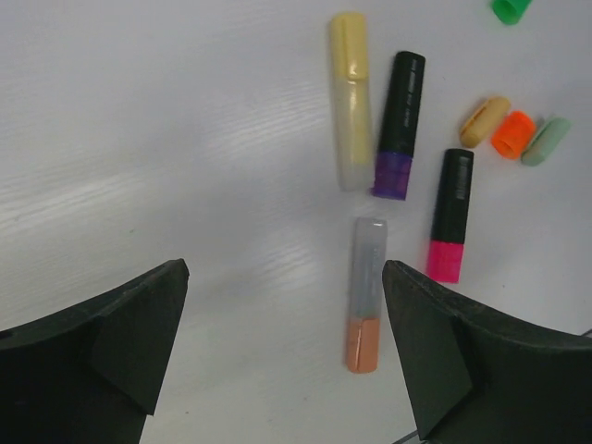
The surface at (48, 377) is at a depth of seven centimetres.
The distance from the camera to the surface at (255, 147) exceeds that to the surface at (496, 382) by eighteen centimetres.
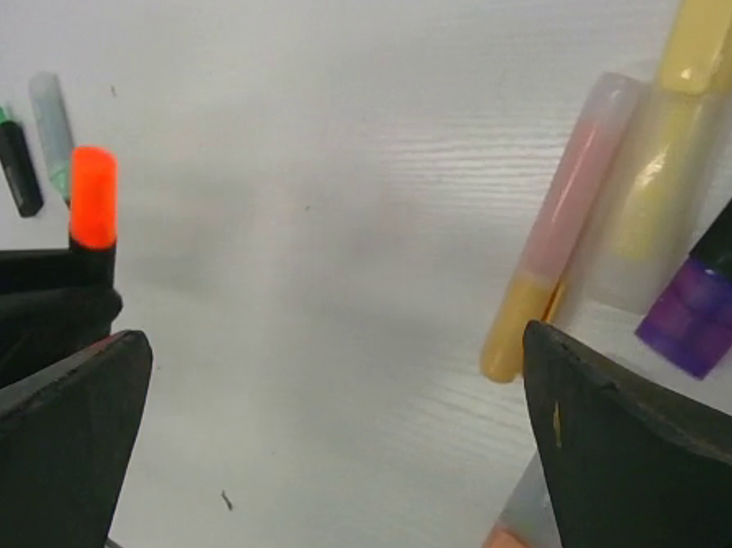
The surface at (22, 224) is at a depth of fifty-two centimetres.
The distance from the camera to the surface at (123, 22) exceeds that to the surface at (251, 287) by six centimetres.
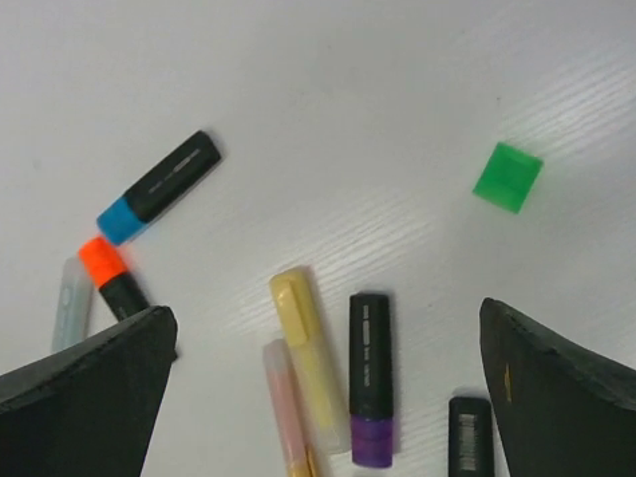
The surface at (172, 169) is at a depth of thirty-five centimetres.
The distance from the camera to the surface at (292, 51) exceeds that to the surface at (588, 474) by twenty-four centimetres.
